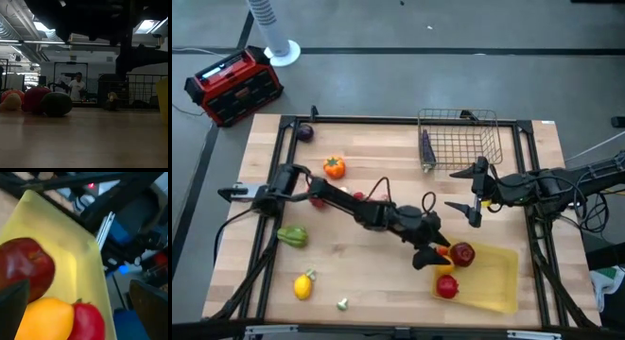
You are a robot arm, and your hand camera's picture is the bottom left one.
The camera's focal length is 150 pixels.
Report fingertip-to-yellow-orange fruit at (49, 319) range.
0.065 m.
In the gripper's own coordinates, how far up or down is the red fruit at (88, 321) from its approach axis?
Down by 0.077 m.
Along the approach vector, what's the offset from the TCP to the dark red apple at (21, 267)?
0.040 m.
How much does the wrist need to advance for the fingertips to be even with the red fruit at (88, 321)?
0.046 m.
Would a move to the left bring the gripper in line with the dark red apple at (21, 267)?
Yes.
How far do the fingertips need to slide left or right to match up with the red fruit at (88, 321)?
Right by 0.016 m.
